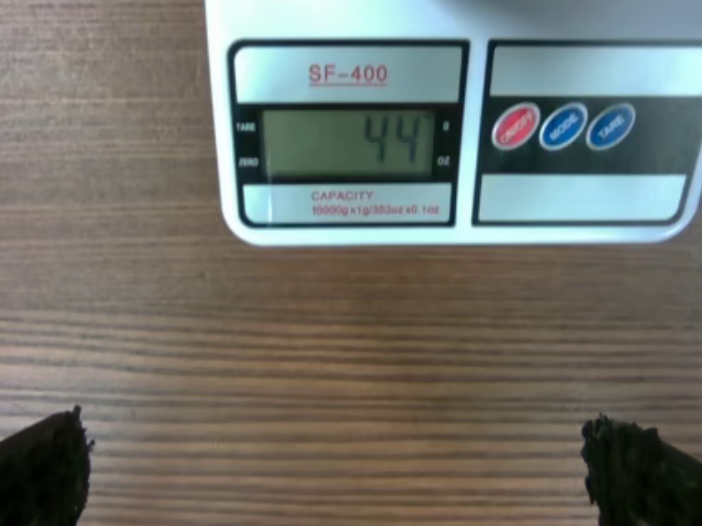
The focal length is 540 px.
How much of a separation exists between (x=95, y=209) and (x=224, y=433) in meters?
0.097

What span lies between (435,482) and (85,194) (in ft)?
0.561

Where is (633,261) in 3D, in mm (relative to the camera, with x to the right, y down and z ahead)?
(101, -1, 193)

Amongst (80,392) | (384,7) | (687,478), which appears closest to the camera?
(687,478)

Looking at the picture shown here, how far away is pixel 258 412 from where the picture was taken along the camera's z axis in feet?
0.682

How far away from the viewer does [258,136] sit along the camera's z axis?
160mm

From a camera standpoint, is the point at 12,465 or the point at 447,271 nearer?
the point at 12,465

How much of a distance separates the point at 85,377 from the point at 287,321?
8.0cm

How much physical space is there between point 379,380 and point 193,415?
2.87 inches

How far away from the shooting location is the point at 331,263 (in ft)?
0.627

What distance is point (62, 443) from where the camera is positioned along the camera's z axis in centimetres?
8.7

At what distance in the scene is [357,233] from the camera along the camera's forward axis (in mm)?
172

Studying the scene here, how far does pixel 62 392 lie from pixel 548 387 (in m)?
0.186

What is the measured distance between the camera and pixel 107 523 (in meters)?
0.222

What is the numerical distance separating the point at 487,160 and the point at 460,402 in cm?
9.6

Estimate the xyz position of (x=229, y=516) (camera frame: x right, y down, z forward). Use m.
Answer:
(-0.050, 0.104, 0.221)

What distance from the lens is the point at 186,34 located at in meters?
0.169

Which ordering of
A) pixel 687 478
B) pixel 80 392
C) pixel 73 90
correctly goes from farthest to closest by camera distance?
pixel 80 392
pixel 73 90
pixel 687 478

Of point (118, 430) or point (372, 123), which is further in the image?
point (118, 430)

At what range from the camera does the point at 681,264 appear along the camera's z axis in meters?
0.194

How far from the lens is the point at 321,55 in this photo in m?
0.151

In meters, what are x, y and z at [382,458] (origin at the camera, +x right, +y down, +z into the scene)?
(0.012, 0.078, 0.215)
